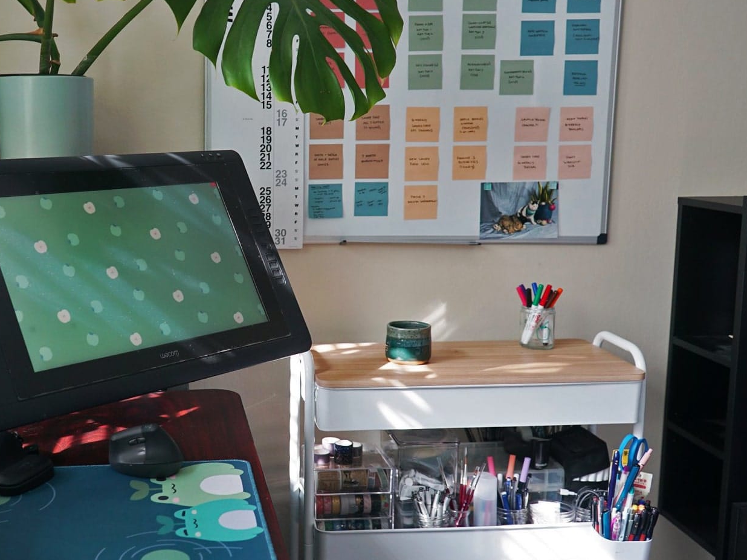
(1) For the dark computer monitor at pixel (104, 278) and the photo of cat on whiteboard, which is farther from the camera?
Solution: photo of cat on whiteboard
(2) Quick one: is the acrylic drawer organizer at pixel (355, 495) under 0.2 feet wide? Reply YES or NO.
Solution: NO
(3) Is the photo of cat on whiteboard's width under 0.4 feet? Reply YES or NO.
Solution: NO
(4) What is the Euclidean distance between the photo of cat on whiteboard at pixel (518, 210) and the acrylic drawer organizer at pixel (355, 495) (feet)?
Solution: 2.5
